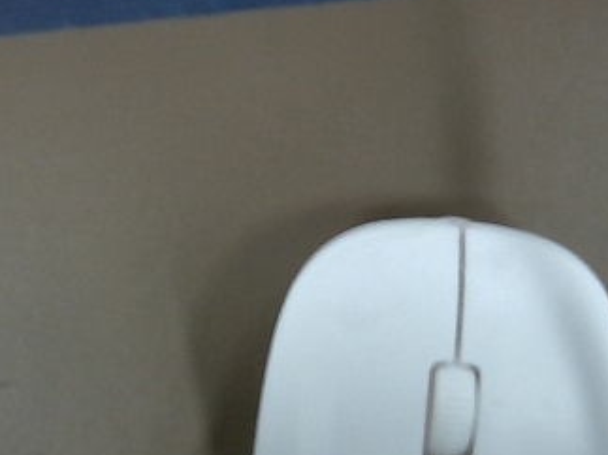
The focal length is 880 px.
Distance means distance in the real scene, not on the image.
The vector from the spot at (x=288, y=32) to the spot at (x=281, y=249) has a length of 0.035 m.
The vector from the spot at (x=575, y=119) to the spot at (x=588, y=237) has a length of 0.020 m.
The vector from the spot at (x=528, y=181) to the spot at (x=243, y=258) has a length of 0.049 m.
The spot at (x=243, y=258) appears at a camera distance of 0.147 m.
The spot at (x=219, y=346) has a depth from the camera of 0.150 m.
